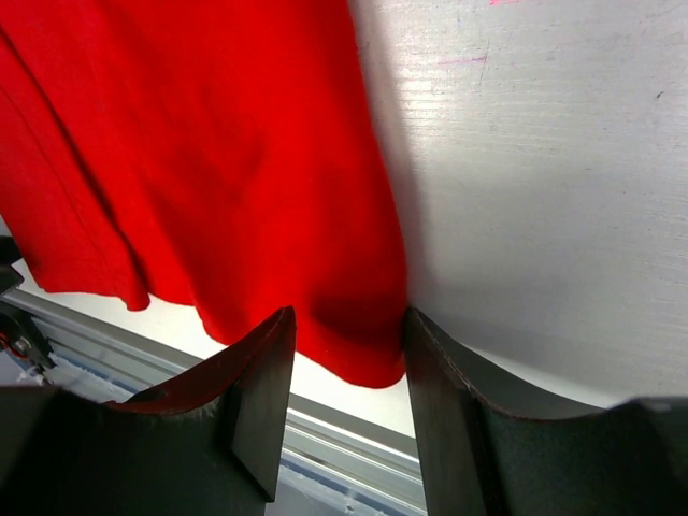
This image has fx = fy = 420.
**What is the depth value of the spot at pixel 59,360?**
It's about 40.5 cm away.

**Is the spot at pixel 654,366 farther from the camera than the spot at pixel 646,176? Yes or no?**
yes

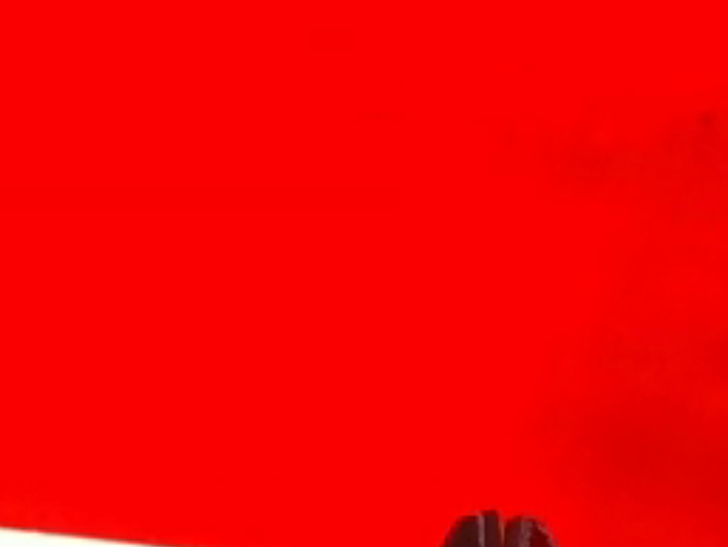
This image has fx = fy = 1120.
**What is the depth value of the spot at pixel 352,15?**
It's about 21.1 cm away.

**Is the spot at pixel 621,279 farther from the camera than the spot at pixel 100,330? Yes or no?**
no

